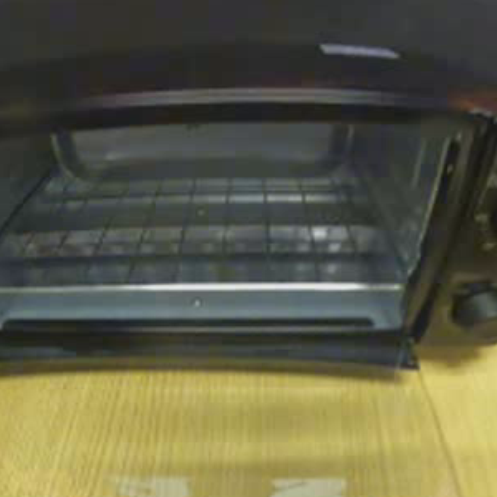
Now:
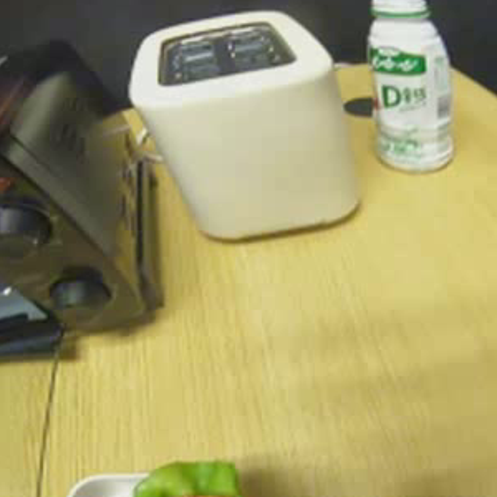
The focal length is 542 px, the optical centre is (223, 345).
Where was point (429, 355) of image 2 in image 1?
out of view
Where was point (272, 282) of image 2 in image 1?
out of view
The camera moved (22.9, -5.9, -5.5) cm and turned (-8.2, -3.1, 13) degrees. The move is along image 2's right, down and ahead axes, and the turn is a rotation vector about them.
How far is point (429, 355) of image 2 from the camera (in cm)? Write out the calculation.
Same point in image 1: out of view, so can't triangulate
Depth by eye ≈ 30.8 cm
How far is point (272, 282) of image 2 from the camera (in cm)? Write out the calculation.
Same point in image 1: out of view, so can't triangulate
Depth by eye ≈ 36.0 cm
